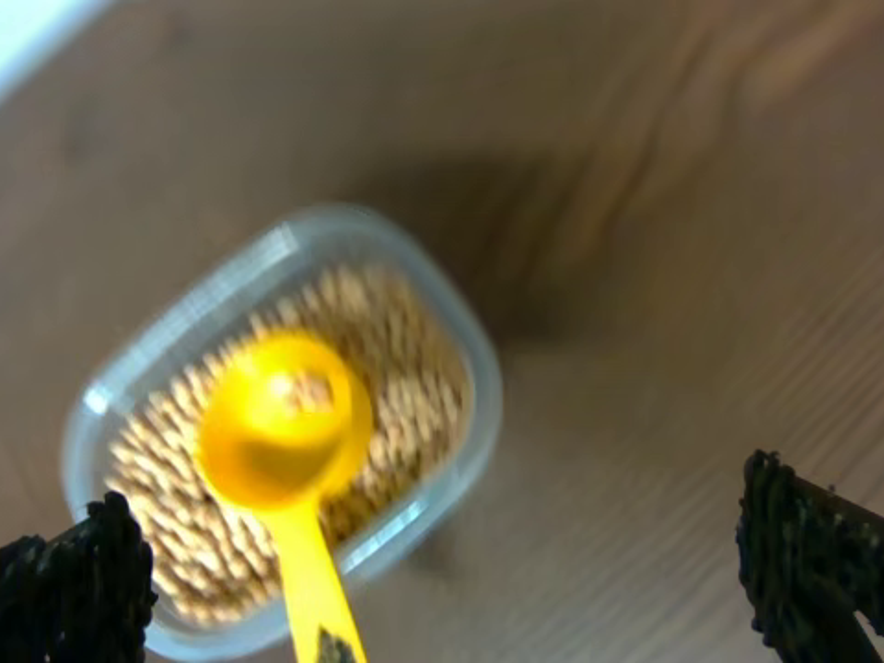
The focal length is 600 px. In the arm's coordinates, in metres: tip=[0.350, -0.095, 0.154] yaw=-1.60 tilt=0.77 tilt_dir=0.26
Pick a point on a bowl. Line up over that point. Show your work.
Bowl: pixel (337, 232)
Where the gripper would land: (531, 530)
Error right in the picture ~ -0.059 m
Error up in the picture ~ 0.106 m
Picture right, in the arm's axes = (cos(yaw), sin(yaw)) = (cos(-1.60), sin(-1.60)) = (-0.029, -1.000)
Picture up, in the arm's axes = (-sin(yaw), cos(yaw)) = (1.000, -0.029)
Move = error right * picture right + error up * picture up = -0.059 * (-0.029, -1.000) + 0.106 * (1.000, -0.029) = (0.108, 0.056) m
New position = tip + move = (0.350, -0.095) + (0.108, 0.056) = (0.458, -0.039) m
Length of the move = sqrt(0.108**2 + 0.056**2) = 0.122 m
Lined up to begin with (within 0.02 m)? 0.122 >= 0.02, so no
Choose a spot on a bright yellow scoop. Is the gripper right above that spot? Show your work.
Bright yellow scoop: pixel (284, 441)
Where the gripper would land: (531, 530)
Error right in the picture ~ -0.085 m
Error up in the picture ~ 0.032 m
Picture right, in the arm's axes = (cos(yaw), sin(yaw)) = (cos(-1.60), sin(-1.60)) = (-0.029, -1.000)
Picture up, in the arm's axes = (-sin(yaw), cos(yaw)) = (1.000, -0.029)
Move = error right * picture right + error up * picture up = -0.085 * (-0.029, -1.000) + 0.032 * (1.000, -0.029) = (0.034, 0.084) m
New position = tip + move = (0.350, -0.095) + (0.034, 0.084) = (0.384, -0.011) m
Length of the move = sqrt(0.034**2 + 0.084**2) = 0.091 m
Lined up (within 0.02 m)? 0.091 >= 0.02, so no
